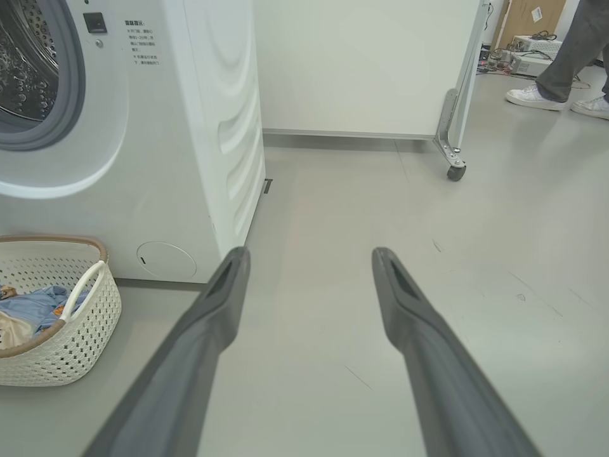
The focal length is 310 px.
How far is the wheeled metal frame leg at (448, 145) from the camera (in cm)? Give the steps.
True span ~ 26.1 cm
Endpoints: (444, 101), (452, 180)
Apparent span = sqrt((452 - 444)**2 + (180 - 101)**2) = 79 px
Depth = focal length * true span / apparent span = 310 * 26.1 / 79 = 102.4 cm
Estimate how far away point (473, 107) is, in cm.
153.0
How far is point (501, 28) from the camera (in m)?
2.386
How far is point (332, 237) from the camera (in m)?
0.788
